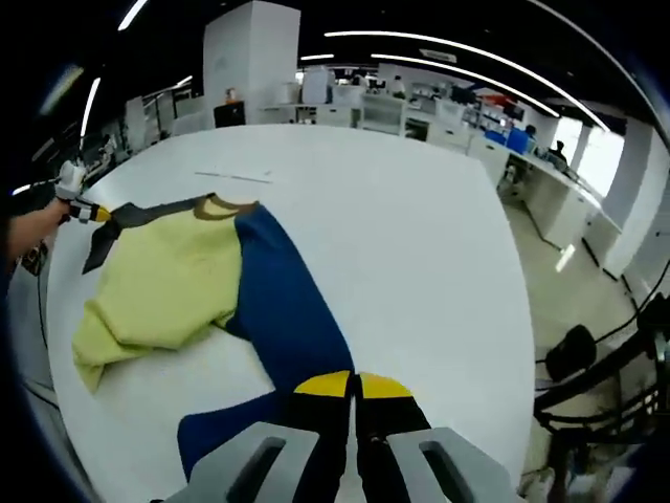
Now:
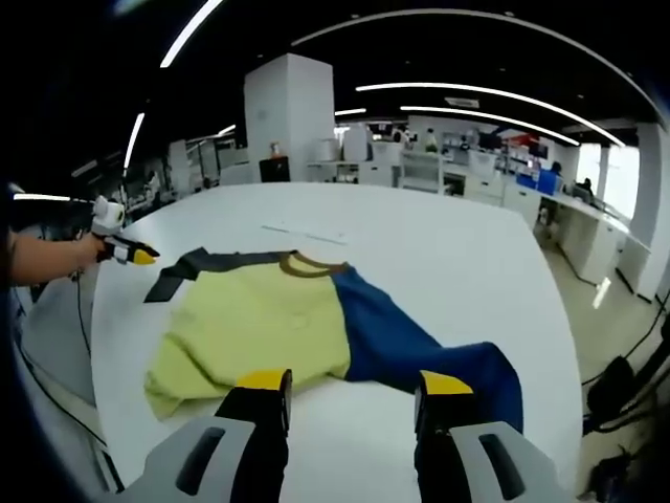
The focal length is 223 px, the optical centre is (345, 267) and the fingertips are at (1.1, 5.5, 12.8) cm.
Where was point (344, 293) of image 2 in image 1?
[247, 233]
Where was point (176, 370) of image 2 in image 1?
[93, 337]
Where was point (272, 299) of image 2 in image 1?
[181, 247]
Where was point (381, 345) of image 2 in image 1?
[266, 284]
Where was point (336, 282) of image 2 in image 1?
[242, 222]
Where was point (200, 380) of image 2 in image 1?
[111, 344]
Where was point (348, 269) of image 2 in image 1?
[257, 208]
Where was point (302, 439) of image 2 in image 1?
[183, 400]
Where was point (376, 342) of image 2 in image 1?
[262, 281]
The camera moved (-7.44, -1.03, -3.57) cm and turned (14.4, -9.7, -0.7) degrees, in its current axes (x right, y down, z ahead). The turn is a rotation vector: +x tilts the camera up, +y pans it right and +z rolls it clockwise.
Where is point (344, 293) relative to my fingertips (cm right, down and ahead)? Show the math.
Match in image 1: (247, 233)
Lens distortion: too large to triangulate
Depth ~ 30.8 cm
Right of the camera = (x - centre x) * depth / focal length = (344 - 345) * 30.8 / 223 = -0.1 cm
Down from the camera = (y - centre y) * depth / focal length = (293 - 267) * 30.8 / 223 = 3.6 cm
Offset = (right, down, depth) - fingertips = (-0.1, 3.6, 30.8) - (1.1, 5.5, 12.8) = (-1.2, -1.9, 18.0) cm
Would the fingertips close on that exact spot? no
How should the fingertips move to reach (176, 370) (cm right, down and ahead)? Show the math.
Match in image 1: (93, 337)
Lens distortion: too large to triangulate
Depth ~ 16.1 cm
Right of the camera ~ -17.3 cm
Down from the camera ~ 10.5 cm
Offset = (right, down, depth) - fingertips = (-17.3, 10.5, 16.1) - (1.1, 5.5, 12.8) = (-18.4, 5.0, 3.3) cm
Would the fingertips close on that exact spot? no
